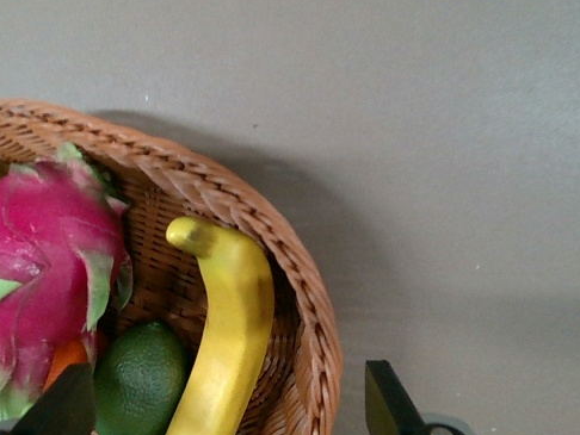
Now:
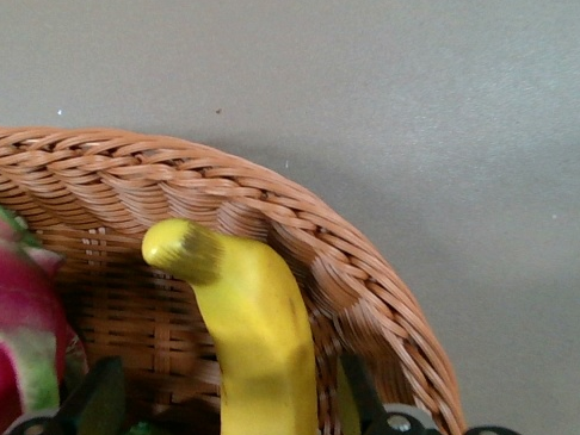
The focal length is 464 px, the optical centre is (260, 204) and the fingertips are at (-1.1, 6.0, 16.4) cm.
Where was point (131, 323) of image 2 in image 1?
[165, 257]
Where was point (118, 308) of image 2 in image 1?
[159, 244]
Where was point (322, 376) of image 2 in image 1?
[279, 328]
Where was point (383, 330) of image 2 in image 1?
[304, 315]
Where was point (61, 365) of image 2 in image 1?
[115, 275]
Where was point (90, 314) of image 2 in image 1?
[140, 243]
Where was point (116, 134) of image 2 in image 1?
[173, 146]
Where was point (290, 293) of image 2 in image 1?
[260, 273]
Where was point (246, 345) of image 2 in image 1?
[222, 298]
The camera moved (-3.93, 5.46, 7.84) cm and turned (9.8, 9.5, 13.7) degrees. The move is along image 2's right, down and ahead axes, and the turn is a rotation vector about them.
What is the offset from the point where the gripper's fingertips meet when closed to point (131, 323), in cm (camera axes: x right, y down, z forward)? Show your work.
Match in image 1: (165, 257)
Lens distortion: small
Corrected for the turn = (165, 257) rotated by (-9.8, -9.5, -13.7) degrees = (103, 377)
Shift in y = 377 − 323 = 54 px
Pixels from centre = 377 − 204 = 173 px
Depth = (focal length × move down − pixels from centre × move ahead) / shift = (464 × 5.46 − 173 × 7.84) / 54 = (2533.44 − 1356.32) / 54 = 1177.12 / 54 = 21.8 cm
Right of the camera = (x − centre x) × depth / focal length = (131 − 260) × 21.8 / 464 = -6.1 cm
Down from the camera = (y − centre y) × depth / focal length = (323 − 204) × 21.8 / 464 = 5.6 cm
Offset = (right, down, depth) − fingertips = (-6.1, 5.6, 21.8) − (-1.1, 6.0, 16.4) = (-5.0, -0.4, 5.4) cm
Between the fingers? no
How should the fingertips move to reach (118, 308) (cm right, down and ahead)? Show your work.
Match in image 1: (159, 244)
Lens distortion: small
Corrected for the turn = (159, 244) rotated by (-9.8, -9.5, -13.7) degrees = (94, 364)
Shift in y = 364 − 308 = 56 px
Pixels from centre = 364 − 204 = 160 px
Depth = (focal length × move down − pixels from centre × move ahead) / shift = (464 × 5.46 − 160 × 7.84) / 56 = (2533.44 − 1254.4) / 56 = 1279.04 / 56 = 22.8 cm
Right of the camera = (x − centre x) × depth / focal length = (118 − 260) × 22.8 / 464 = -7.0 cm
Down from the camera = (y − centre y) × depth / focal length = (308 − 204) × 22.8 / 464 = 5.1 cm
Offset = (right, down, depth) − fingertips = (-7.0, 5.1, 22.8) − (-1.1, 6.0, 16.4) = (-5.9, -0.9, 6.4) cm
Between the fingers? no
